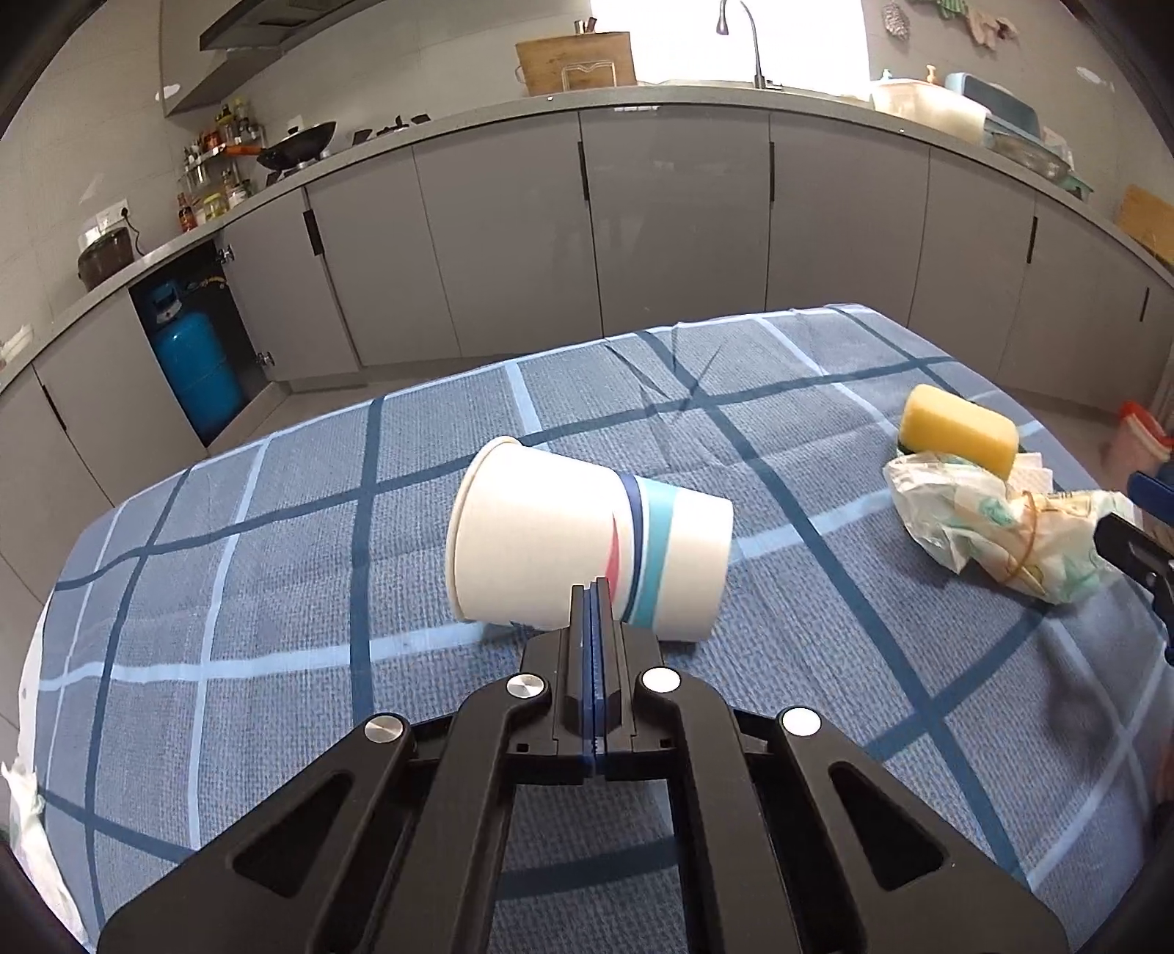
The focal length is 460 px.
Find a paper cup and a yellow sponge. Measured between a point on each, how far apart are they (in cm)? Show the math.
Paper cup: at (536, 525), depth ≈ 13.8 cm
Yellow sponge: at (939, 422), depth ≈ 16.7 cm
Difference in the image plane ≈ 19.1 cm
Depth difference = 16.7 - 13.8 = 2.9 cm
Distance = √(difference in the image plane² + depth difference²) = √(19.1² + 2.9²) = 19.3 cm
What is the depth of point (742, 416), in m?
0.256
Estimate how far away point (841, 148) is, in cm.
68.9
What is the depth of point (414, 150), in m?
0.853
